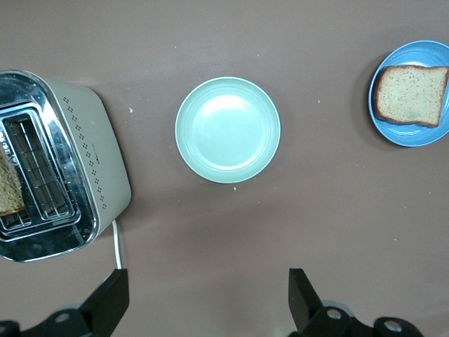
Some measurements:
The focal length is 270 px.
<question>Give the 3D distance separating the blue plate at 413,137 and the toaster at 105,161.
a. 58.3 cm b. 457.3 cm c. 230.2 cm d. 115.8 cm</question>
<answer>a. 58.3 cm</answer>
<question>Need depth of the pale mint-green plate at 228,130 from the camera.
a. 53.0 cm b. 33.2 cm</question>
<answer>a. 53.0 cm</answer>
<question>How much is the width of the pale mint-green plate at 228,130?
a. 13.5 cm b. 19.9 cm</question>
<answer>b. 19.9 cm</answer>
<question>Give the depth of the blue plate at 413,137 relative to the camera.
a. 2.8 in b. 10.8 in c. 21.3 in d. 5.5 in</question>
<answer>c. 21.3 in</answer>
